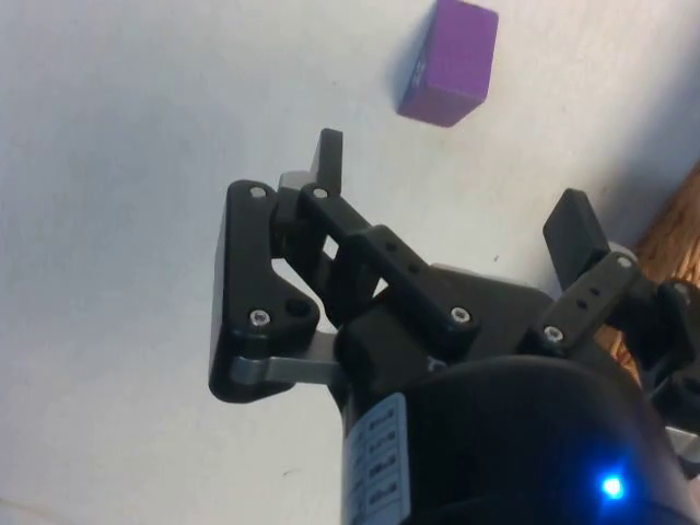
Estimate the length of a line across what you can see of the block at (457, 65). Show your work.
Actual size ≈ 3.4 cm
Edge pixels: (420, 52), (489, 78)
Size in pixels = √((489 - 420)² + (78 - 52)²) = 74 px
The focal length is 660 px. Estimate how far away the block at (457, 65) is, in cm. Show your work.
Depth = focal length · actual size / size in pixels = 660 · 3.4 / 74 = 30.3 cm
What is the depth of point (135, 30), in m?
0.303
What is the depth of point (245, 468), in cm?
51.7
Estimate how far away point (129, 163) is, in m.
0.345
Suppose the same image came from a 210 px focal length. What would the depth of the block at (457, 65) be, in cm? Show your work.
Depth = focal length · actual size / size in pixels = 210 · 3.4 / 74 = 9.6 cm
